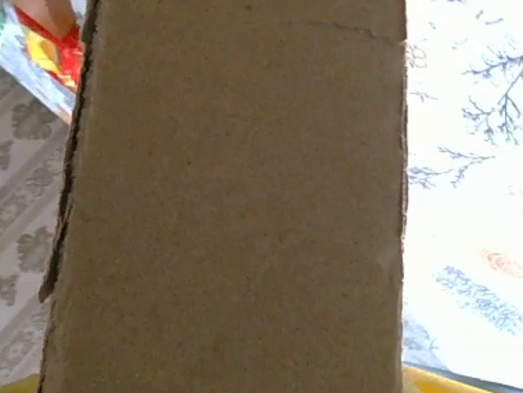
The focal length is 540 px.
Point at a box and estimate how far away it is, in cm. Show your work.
Location: (237, 205)
Opposite edges: (68, 186), (404, 192)
Apparent size = sqrt((404 - 68)**2 + (192 - 186)**2) = 336 px
Physical size ~ 4.7 cm
Depth = focal length * physical size / apparent size = 540 * 4.7 / 336 = 7.6 cm
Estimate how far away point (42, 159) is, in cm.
80.1
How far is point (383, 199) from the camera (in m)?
0.08
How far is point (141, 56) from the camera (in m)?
0.08
